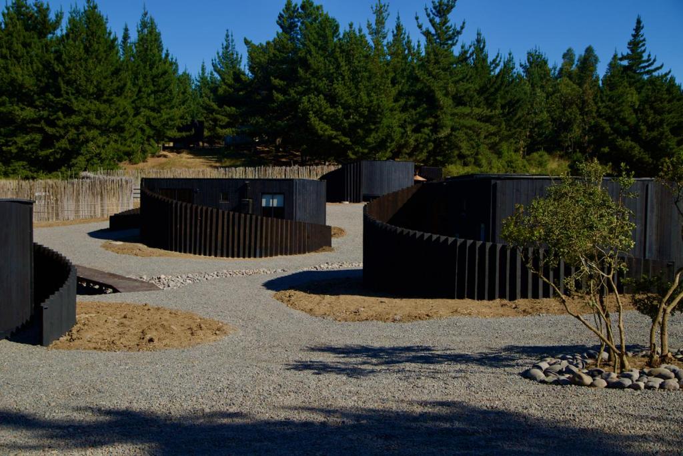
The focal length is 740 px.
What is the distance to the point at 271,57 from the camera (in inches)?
2547

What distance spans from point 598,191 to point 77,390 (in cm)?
656

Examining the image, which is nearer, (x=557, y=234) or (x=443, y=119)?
(x=557, y=234)

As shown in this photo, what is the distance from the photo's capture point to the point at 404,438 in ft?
21.4

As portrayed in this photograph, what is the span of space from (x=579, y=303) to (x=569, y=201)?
16.3 feet

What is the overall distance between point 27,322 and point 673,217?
17.6m

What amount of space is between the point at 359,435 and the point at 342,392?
1.51 metres

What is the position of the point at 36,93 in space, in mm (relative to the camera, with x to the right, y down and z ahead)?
(-21700, -9581, 52938)

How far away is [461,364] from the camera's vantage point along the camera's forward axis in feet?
30.8

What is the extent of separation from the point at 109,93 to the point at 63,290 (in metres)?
47.1

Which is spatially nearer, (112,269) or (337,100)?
(112,269)

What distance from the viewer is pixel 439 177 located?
49.2 meters

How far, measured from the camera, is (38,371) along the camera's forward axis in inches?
375

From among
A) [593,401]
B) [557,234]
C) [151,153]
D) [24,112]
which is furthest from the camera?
[151,153]

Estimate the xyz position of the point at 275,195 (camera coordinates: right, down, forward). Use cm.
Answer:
(-266, -128, 2988)

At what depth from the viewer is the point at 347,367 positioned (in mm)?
9547

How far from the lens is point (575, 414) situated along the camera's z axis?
6.96 metres

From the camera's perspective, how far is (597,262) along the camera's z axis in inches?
357

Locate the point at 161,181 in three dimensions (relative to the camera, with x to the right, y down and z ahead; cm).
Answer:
(-727, -189, 3009)

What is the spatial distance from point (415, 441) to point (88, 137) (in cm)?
5037

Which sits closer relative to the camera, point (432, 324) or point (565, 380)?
point (565, 380)

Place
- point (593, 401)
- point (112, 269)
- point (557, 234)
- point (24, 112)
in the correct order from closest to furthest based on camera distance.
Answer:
point (593, 401)
point (557, 234)
point (112, 269)
point (24, 112)

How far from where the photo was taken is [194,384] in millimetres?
8766
